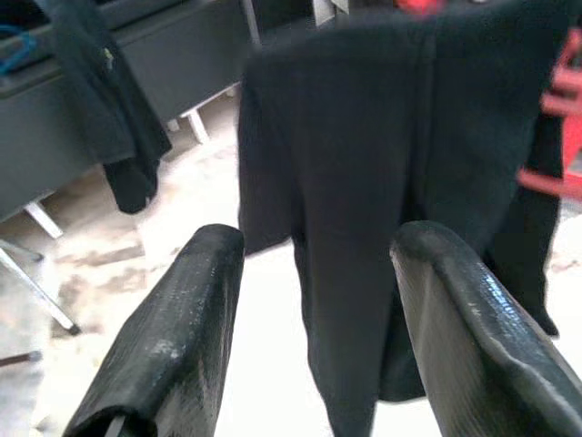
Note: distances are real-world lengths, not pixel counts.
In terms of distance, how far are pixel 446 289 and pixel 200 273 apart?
0.046 metres

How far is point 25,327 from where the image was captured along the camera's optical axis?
3.700 feet

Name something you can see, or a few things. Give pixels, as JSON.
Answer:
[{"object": "cloth", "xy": [399, 164]}]

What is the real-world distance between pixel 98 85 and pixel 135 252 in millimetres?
559

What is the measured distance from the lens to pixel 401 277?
3.79 inches

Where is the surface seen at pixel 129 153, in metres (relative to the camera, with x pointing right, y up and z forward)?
(-0.476, 0.188, 1.058)

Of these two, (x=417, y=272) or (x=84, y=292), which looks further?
(x=84, y=292)

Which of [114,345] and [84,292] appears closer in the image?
[114,345]

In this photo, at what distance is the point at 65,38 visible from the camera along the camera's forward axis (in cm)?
91.0

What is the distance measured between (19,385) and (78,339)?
0.172 m

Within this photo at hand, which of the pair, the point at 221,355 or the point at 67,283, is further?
the point at 67,283

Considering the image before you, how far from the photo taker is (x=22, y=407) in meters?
0.955

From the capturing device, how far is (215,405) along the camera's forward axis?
0.072 m

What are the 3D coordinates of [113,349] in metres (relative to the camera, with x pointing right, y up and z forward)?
(-0.029, -0.021, 0.059)

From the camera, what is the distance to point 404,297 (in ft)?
0.314

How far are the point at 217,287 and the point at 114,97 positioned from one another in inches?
44.68

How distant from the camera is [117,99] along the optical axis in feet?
3.448

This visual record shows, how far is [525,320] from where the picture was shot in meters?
0.060
